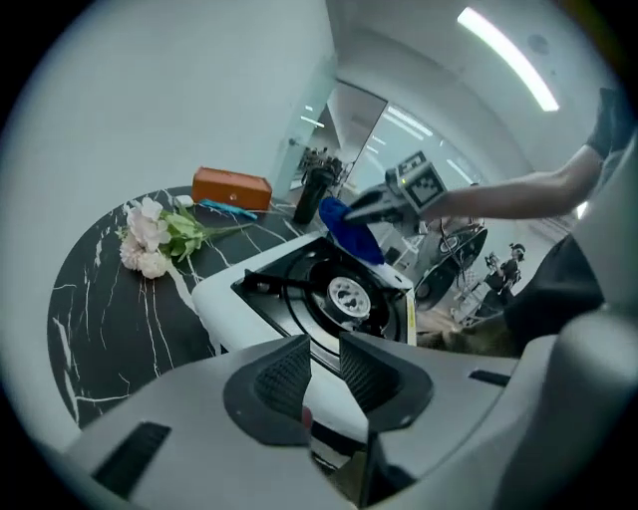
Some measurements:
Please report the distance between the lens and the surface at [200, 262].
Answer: 23.0 cm
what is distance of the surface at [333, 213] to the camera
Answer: 28.9 cm
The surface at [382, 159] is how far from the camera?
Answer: 213.9 cm
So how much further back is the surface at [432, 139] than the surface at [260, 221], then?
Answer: 134.6 cm
